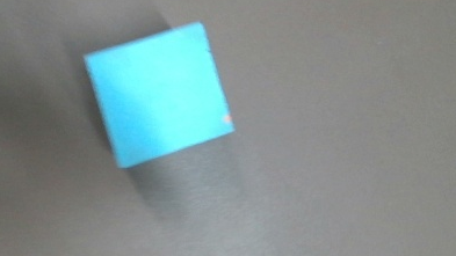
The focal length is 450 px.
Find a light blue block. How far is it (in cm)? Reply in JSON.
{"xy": [156, 83], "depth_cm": 22.4}
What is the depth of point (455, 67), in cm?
30.7
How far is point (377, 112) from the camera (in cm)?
30.0
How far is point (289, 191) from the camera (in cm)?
29.4
